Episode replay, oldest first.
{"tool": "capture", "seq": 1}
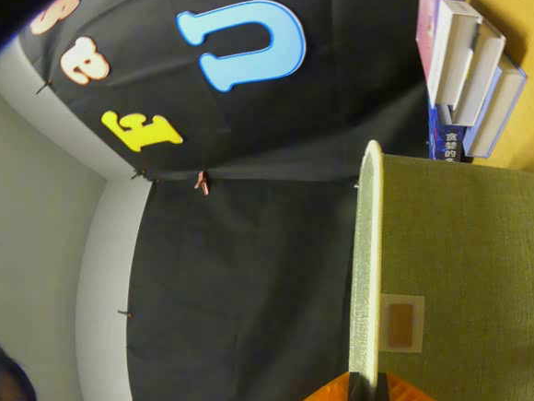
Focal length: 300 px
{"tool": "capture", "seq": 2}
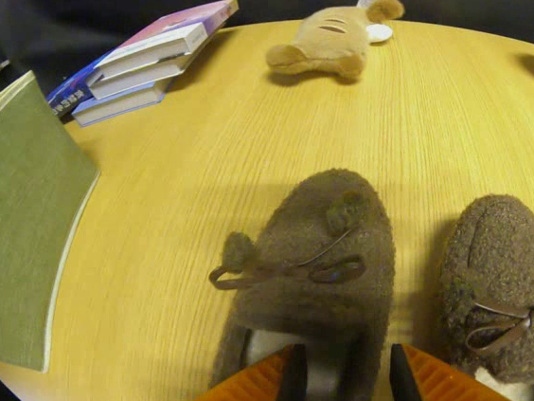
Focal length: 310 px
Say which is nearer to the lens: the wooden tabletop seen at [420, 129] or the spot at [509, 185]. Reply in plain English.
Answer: Should be the spot at [509, 185].
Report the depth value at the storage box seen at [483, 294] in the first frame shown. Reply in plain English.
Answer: 14.0 cm from the camera.
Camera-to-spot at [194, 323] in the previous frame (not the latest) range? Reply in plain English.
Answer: Roughly 117.2 cm from the viewpoint.
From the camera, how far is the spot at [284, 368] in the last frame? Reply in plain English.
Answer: 11.4 cm or so.
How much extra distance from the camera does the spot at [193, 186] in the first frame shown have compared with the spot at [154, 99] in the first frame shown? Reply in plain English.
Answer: By about 52.4 cm.
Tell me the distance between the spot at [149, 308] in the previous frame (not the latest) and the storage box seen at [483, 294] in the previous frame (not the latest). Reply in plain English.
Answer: Around 143.9 cm.
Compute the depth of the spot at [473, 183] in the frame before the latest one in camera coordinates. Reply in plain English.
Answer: Around 17.8 cm.
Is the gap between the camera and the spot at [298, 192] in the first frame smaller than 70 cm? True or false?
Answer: false
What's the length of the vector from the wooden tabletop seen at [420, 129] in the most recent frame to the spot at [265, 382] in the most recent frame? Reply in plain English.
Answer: My estimate is 28.2 cm.
